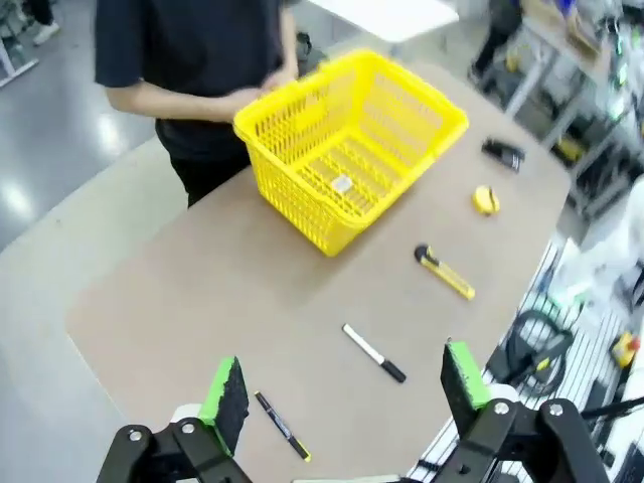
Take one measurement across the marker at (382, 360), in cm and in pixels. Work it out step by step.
Real span ~ 13.6 cm
Endpoints: (343, 326), (404, 380)
Apparent span = sqrt((404 - 343)**2 + (380 - 326)**2) = 81 px
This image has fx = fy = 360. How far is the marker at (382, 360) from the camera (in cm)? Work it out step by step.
Distance from the camera = focal length * real span / apparent span = 360 * 13.6 / 81 = 60.4 cm
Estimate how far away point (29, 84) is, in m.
1.895
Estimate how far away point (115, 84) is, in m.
0.534
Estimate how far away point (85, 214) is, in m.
1.560
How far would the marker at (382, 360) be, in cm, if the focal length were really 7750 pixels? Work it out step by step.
Distance from the camera = focal length * real span / apparent span = 7750 * 13.6 / 81 = 1301.2 cm
